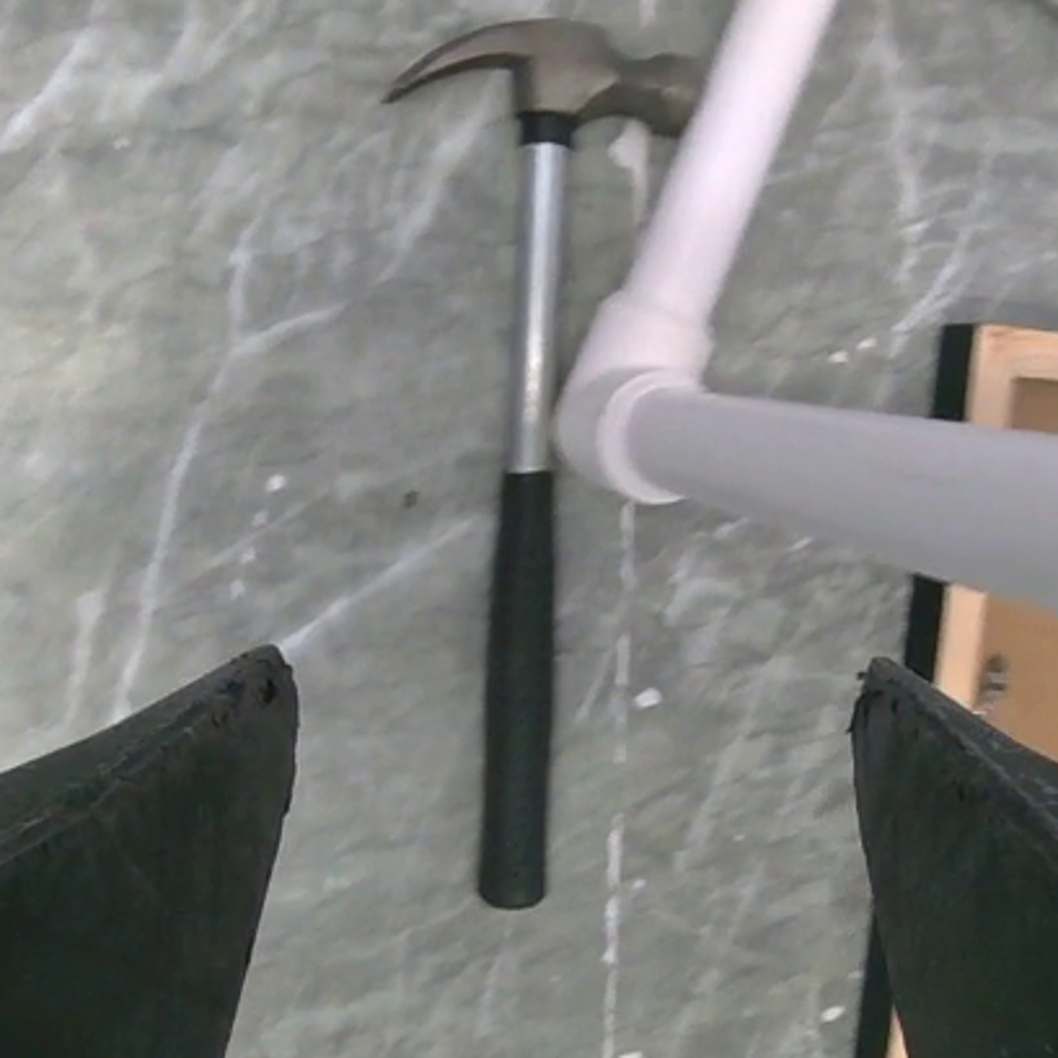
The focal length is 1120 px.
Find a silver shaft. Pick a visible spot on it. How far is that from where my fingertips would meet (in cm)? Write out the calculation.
Where the fingertips would meet: pixel (572, 674), depth ≈ 14.9 cm
Silver shaft: pixel (541, 252), depth ≈ 29.8 cm
Ahead = object depth - fingertip depth = 29.8 - 14.9 = 14.9 cm
Right of the fingertips ≈ -1.4 cm
Down from the fingertips ≈ -9.5 cm
Distance = √(ahead² + right² + down²) = √(14.9² + (-1.4)² + (-9.5)²) = 17.7 cm
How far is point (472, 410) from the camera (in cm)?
31.0
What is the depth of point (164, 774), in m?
0.10
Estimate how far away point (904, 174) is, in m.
0.35
